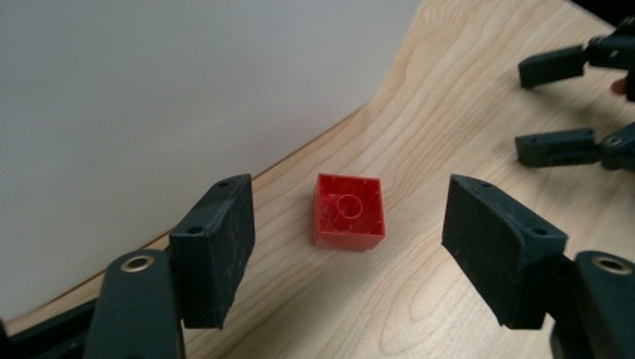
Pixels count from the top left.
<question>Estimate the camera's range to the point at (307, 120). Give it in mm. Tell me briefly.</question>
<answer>The estimated depth of the point at (307, 120) from the camera is 159 mm.</answer>
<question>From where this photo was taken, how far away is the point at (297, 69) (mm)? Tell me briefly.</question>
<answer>The camera is separated from the point at (297, 69) by 118 mm.</answer>
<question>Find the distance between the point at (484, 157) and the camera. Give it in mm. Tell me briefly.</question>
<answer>The estimated depth of the point at (484, 157) from the camera is 215 mm.</answer>
